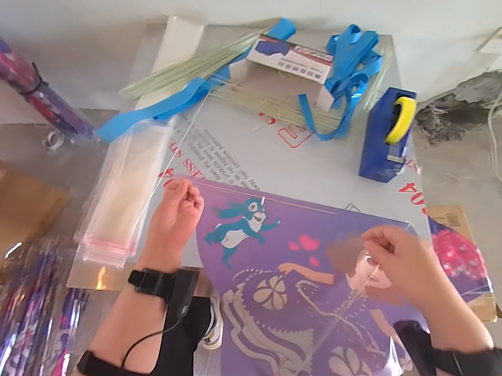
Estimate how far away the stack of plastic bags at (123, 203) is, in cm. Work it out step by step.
Edges: (146, 120), (102, 264)
True size ≈ 35.7 cm
Size in the image = √((146 - 102)² + (264 - 120)²) = 151 px
Focal length ≈ 230 px
Depth = focal length × true size / size in the image = 230 × 35.7 / 151 = 54.4 cm
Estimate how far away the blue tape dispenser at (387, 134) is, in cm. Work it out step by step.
Edges: (397, 88), (378, 181)
True size ≈ 22.1 cm
Size in the image = √((397 - 378)² + (181 - 88)²) = 95 px
Depth = focal length × true size / size in the image = 230 × 22.1 / 95 = 53.5 cm
